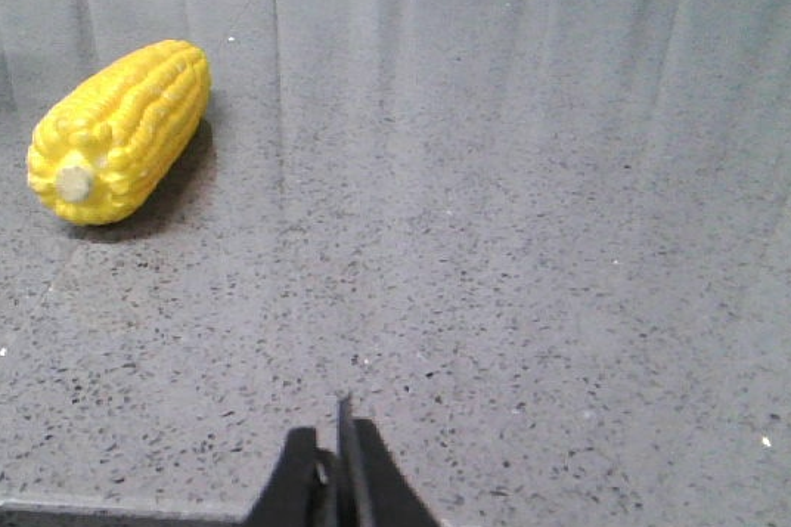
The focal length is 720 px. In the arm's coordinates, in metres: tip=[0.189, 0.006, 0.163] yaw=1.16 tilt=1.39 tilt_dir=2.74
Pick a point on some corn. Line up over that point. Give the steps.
Corn: pixel (121, 130)
Going straight down, the gripper lands: below the picture
Offset right in the picture: about -0.079 m
Offset up in the picture: about 0.181 m
Picture right, in the arm's axes = (cos(yaw), sin(yaw)) = (cos(1.16), sin(1.16)) = (0.399, 0.917)
Picture up, in the arm's axes = (-sin(yaw), cos(yaw)) = (-0.917, 0.399)
Move = offset right * picture right + offset up * picture up = -0.079 * (0.399, 0.917) + 0.181 * (-0.917, 0.399) = (-0.197, 0.000) m
Goal = tip + move = (0.189, 0.006) + (-0.197, 0.000) = (-0.008, 0.006) m
Length of the move = sqrt((-0.197)^2 + 0.000^2) = 0.197 m
Lined up before moving (within 0.02 m)? 0.197 >= 0.02, so no
